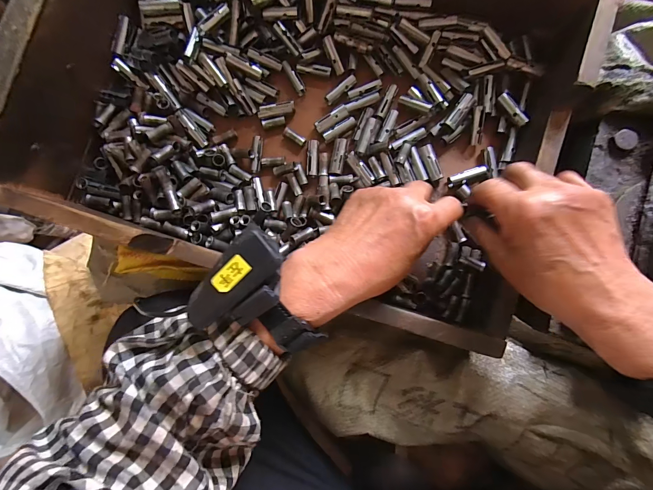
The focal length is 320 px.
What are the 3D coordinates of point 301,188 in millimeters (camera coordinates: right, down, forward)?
(-26, -59, 337)

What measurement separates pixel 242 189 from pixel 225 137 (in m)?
0.063

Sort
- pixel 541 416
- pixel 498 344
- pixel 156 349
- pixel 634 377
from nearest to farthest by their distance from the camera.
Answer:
pixel 634 377 → pixel 156 349 → pixel 498 344 → pixel 541 416

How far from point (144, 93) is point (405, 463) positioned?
0.658 meters

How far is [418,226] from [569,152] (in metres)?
0.211

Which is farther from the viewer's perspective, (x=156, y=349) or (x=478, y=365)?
(x=478, y=365)

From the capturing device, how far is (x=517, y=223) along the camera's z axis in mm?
213

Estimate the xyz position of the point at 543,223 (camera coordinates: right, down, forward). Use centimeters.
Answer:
(13.7, -1.4, 20.5)

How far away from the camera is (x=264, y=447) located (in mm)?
319

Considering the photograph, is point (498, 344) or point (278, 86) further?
point (278, 86)

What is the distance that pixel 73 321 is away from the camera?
1.605ft

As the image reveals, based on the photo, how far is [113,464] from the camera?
0.201 metres

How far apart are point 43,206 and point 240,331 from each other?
194 millimetres

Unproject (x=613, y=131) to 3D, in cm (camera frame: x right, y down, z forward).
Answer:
(26.2, -10.4, 29.6)

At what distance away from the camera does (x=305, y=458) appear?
351mm

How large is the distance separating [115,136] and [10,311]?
1.154 feet

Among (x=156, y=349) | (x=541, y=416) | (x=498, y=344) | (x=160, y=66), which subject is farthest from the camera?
(x=160, y=66)

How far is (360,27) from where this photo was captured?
319 mm

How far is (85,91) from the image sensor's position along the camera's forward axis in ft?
1.051

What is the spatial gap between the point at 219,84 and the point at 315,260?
0.731ft

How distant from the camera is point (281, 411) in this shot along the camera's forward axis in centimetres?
37.0

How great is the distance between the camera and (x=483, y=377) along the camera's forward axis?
0.307 metres

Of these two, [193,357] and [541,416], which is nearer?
[193,357]
